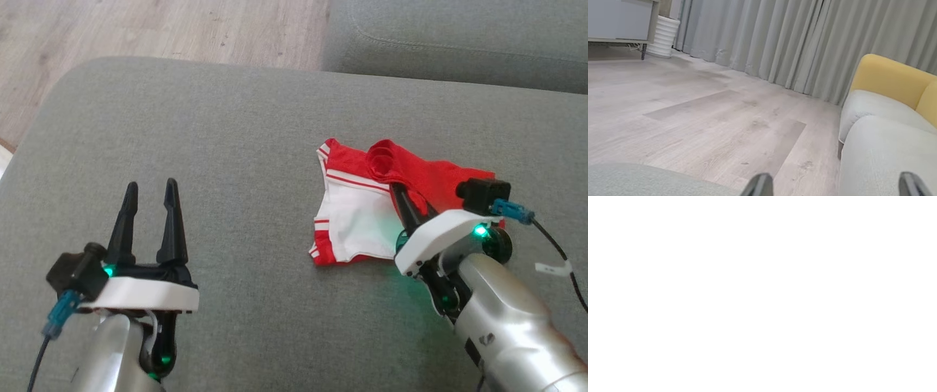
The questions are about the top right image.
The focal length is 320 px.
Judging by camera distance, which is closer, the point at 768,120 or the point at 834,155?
the point at 834,155

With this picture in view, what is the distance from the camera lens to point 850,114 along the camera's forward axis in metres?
1.89

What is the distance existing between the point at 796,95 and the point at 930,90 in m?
1.45

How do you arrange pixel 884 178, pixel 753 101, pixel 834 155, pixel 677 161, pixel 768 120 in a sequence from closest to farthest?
pixel 884 178
pixel 677 161
pixel 834 155
pixel 768 120
pixel 753 101

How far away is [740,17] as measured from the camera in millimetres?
3828

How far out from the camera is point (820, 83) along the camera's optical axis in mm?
3687

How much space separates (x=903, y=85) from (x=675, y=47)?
8.499ft

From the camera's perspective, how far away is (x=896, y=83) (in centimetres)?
265.9

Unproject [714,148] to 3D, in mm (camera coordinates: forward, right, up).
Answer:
(1513, -215, -229)

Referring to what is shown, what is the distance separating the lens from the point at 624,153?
1.26 m

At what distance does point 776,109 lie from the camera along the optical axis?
261.7cm

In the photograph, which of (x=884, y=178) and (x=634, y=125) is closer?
(x=884, y=178)

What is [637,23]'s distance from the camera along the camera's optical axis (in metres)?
2.75

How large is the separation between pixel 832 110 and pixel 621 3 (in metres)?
1.93

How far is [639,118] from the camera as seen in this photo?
1654 millimetres

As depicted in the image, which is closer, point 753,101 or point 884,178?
point 884,178

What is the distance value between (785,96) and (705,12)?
1389 mm

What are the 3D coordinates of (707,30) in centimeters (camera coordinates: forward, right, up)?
(392.0, -58.2, 72.6)

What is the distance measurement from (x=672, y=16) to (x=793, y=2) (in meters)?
1.27

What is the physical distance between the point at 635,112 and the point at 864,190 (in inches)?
51.61

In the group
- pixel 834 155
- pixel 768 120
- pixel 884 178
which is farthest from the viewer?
pixel 768 120

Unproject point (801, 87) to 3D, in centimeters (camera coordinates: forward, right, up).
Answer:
(374.9, 44.5, 11.8)

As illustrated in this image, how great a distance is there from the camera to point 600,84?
6.547ft
